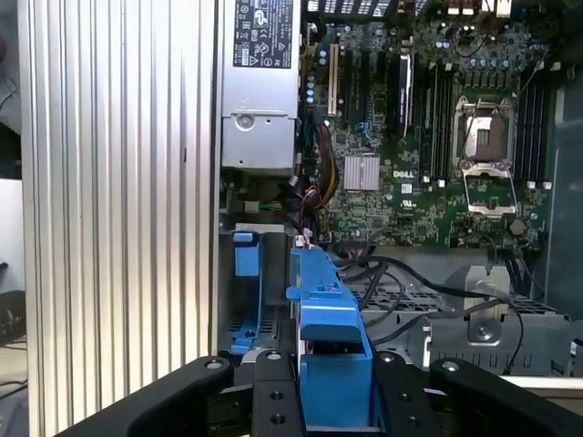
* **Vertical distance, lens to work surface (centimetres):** 49.5
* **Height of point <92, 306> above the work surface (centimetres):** 0.0
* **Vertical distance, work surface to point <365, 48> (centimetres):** 2.3
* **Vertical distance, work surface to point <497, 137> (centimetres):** 2.1
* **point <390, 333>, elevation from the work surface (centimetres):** 10.5
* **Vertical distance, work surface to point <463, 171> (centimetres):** 2.7
